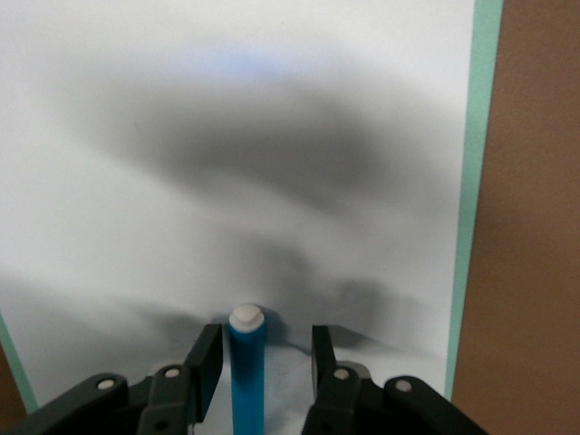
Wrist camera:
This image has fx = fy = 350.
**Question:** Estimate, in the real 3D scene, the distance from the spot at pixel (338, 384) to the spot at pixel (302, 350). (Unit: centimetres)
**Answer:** ~5.8 cm

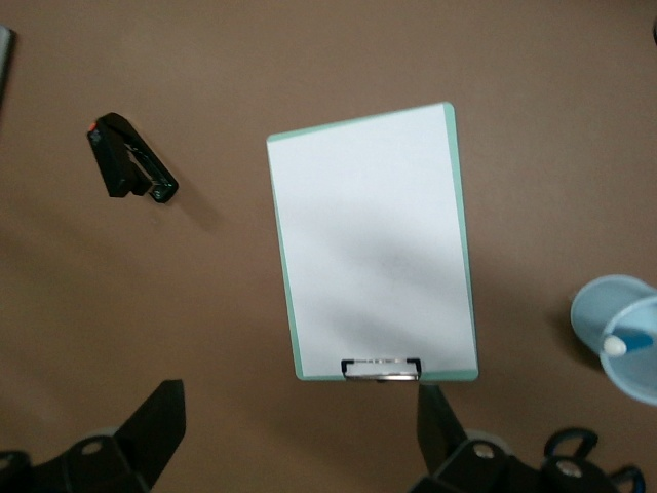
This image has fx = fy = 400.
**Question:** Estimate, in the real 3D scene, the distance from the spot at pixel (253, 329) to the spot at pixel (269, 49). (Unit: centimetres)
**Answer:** ~35.1 cm

